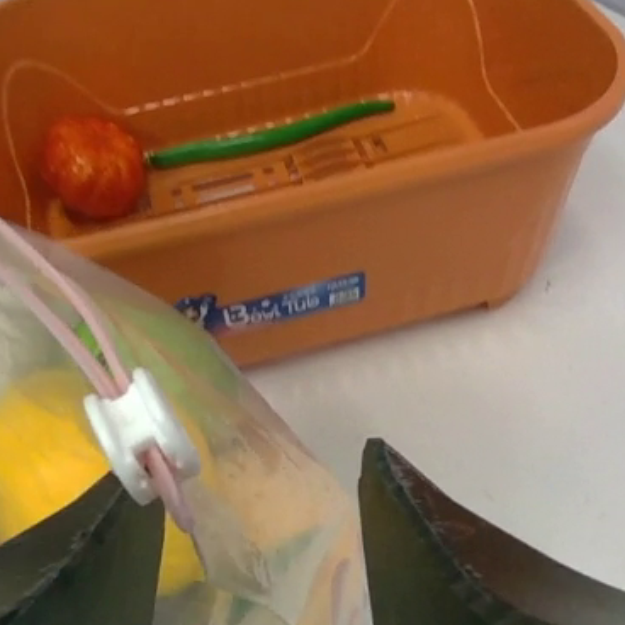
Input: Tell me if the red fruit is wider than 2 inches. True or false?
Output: true
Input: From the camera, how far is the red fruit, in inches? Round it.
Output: 21 inches
